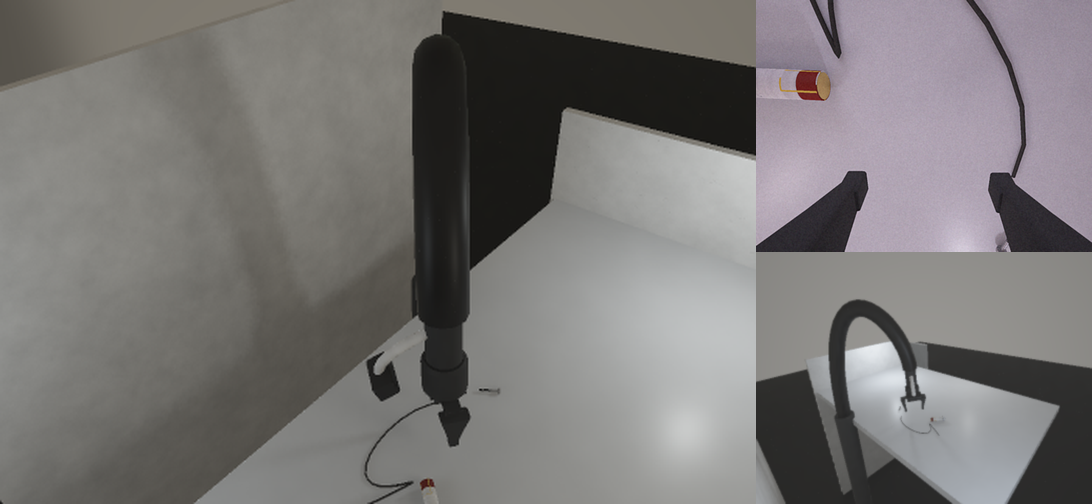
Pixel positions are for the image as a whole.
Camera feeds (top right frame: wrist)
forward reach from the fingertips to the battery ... 2.7 centimetres
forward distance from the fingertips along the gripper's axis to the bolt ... 3.7 centimetres
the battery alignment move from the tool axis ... Left 7.9 centimetres; up 4.7 centimetres
